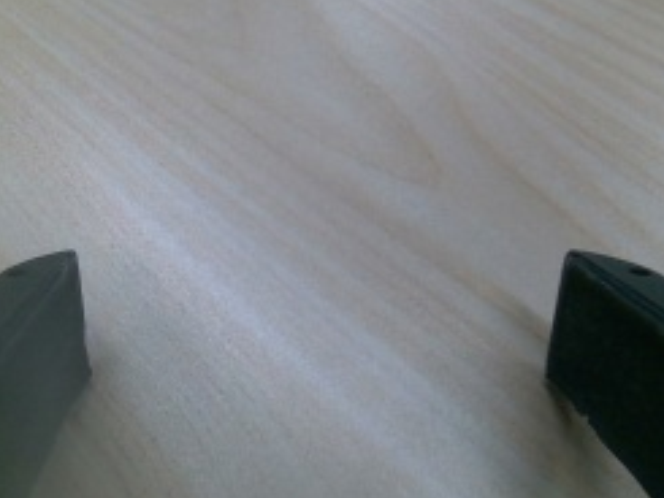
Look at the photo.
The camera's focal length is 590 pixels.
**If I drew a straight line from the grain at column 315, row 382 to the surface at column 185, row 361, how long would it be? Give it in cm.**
As the crow flies, the grain at column 315, row 382 to the surface at column 185, row 361 is 2.3cm.

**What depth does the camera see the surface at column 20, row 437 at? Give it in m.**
The z-distance from the camera to the surface at column 20, row 437 is 0.066m.

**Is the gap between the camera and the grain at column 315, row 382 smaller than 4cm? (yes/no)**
no

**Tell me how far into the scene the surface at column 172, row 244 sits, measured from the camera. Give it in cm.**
The distance between the lens and the surface at column 172, row 244 is 11.1cm.

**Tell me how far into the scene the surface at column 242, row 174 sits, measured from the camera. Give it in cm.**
The distance from the camera to the surface at column 242, row 174 is 12.0cm.

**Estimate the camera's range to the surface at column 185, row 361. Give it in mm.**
Seen from the camera, the surface at column 185, row 361 lies at a depth of 101mm.

